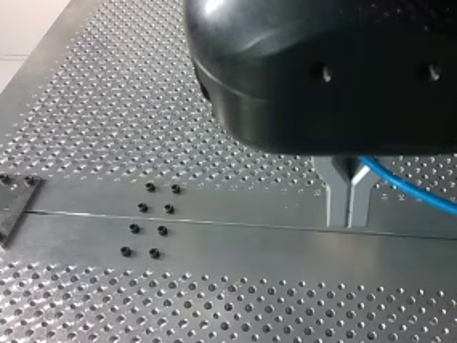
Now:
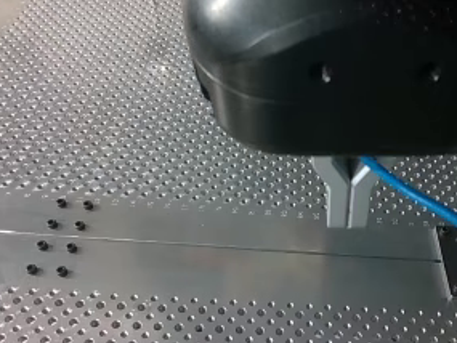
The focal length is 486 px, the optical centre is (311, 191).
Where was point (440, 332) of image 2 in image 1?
out of view
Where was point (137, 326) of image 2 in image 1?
[228, 307]
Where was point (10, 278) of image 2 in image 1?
[106, 260]
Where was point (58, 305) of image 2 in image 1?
[152, 286]
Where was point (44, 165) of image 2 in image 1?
[131, 151]
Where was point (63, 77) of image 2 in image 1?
[144, 65]
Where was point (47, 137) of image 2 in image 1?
[132, 123]
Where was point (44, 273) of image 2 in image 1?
[137, 255]
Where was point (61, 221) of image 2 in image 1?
[151, 205]
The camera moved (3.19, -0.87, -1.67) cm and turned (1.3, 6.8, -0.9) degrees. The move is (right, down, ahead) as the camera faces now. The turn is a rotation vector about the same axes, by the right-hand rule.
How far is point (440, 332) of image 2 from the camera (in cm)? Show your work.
Match in image 1: out of view, so can't triangulate
Depth by eye ≈ 51.7 cm
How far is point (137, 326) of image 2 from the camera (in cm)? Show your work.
Match in image 1: (228, 307)
Lens distortion: small
Corrected for the turn = (228, 307) rotated by (-1.3, -6.8, 0.9) degrees = (164, 320)
Parallax in x = 164 - 137 = 27 px
Pixels from centre = 164 - 311 = -147 px
Depth = (focal length × move right - pixels from centre × move ahead) / parallax = (486 × 3.19 - (-147) × (-1.67)) / 27 = (1550.34 - 245.49) / 27 = 1304.85 / 27 = 48.3 cm
